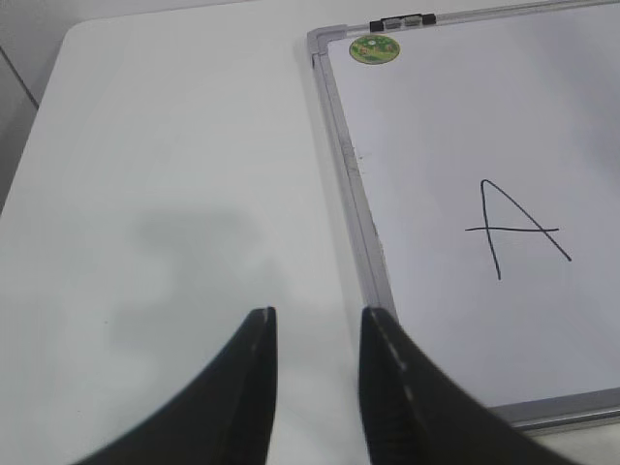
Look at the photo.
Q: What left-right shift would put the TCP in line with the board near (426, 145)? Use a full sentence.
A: To line the gripper up with the board near (426, 145), it needs to move 3.6in right.
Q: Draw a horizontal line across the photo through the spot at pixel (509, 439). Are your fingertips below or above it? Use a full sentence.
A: In the photo, the fingertips are above the spot at pixel (509, 439).
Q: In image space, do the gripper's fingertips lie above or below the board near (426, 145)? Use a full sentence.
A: In the photo, the gripper's fingertips are below the board near (426, 145).
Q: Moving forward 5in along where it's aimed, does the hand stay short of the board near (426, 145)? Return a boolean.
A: True
